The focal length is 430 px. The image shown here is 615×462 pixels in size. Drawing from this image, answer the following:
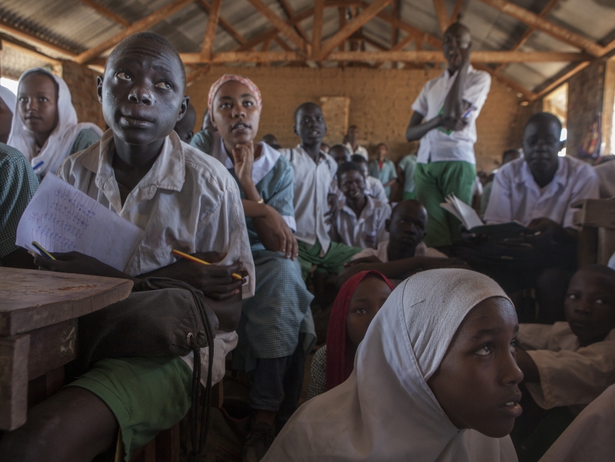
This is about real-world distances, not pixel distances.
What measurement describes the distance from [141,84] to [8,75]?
24.6 feet

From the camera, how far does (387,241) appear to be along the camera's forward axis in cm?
263

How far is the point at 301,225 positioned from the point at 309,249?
0.63 ft

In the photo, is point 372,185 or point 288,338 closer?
point 288,338

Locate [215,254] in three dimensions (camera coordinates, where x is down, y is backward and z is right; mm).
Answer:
(70, -1275, -273)

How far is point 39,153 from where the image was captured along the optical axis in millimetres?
2313

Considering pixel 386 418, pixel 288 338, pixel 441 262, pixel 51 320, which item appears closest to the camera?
pixel 51 320

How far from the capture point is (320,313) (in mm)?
2371

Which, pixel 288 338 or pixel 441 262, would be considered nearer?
pixel 288 338

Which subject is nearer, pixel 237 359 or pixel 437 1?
pixel 237 359

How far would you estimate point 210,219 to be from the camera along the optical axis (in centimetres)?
127

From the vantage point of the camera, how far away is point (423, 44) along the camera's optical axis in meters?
10.6

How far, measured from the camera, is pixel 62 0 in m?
5.97

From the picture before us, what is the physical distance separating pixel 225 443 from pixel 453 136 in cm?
237

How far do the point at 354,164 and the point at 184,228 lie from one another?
8.19 ft

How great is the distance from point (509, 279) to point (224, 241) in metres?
1.76

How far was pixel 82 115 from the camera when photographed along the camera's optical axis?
23.6ft

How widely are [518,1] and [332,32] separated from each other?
6254 mm

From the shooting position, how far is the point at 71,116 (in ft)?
7.96

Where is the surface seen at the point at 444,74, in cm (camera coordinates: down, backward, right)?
(-110, -303, 97)

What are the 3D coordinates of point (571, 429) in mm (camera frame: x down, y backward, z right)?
(521, -1131, 694)

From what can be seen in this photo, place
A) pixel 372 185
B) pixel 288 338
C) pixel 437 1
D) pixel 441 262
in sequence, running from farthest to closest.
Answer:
pixel 437 1 > pixel 372 185 > pixel 441 262 > pixel 288 338

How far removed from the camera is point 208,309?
1.00 m
